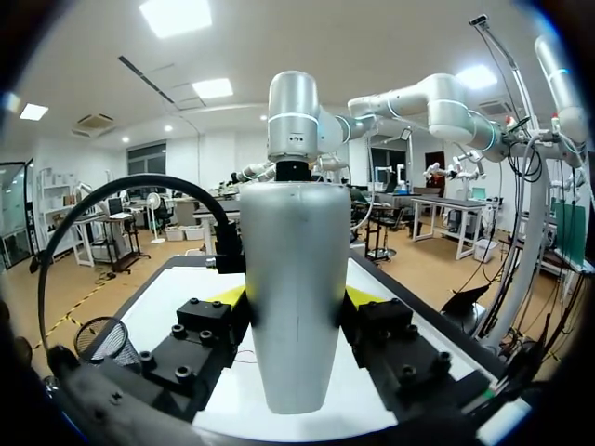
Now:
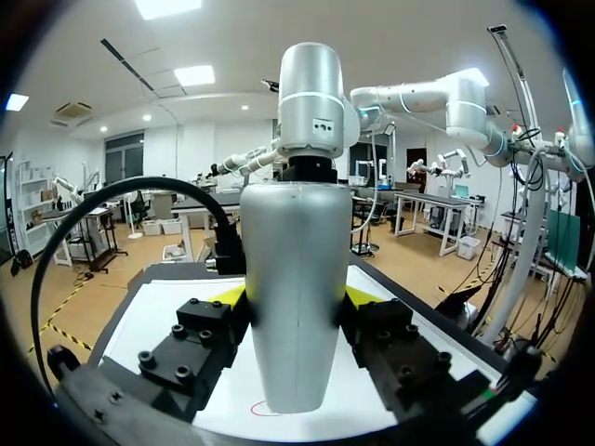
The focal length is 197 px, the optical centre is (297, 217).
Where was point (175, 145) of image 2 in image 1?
[196, 154]
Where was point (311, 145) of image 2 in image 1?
[287, 153]
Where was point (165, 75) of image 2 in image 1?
[183, 89]
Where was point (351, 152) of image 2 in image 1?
[371, 159]
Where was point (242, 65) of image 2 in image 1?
[257, 77]
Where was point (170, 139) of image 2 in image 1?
[192, 149]
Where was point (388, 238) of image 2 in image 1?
[405, 243]
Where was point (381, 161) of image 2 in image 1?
[399, 166]
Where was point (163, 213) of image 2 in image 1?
[185, 219]
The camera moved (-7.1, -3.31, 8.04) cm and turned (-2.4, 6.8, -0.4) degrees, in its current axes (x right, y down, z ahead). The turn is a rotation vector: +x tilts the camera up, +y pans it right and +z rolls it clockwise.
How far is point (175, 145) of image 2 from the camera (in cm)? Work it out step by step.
Same point in image 1: (196, 154)
Lens distortion: too large to triangulate
Depth ≈ 413.6 cm
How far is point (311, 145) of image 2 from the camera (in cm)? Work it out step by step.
Same point in image 1: (287, 153)
Lens distortion: small
With the camera's turn undone = (287, 153) rotated by (2.4, -6.8, 0.4) degrees = (263, 143)
Disparity in x = 263 - 311 = -48 px
Pixels from centre = 263 - 297 = -34 px
Depth = (focal length * move right - pixels from centre * move ahead) / disparity = (197 * (-7.1) - (-34) * 8.04) / (-48) = (-1398.7 - (-273.36)) / (-48) = -1125.34 / (-48) = 23.4 cm
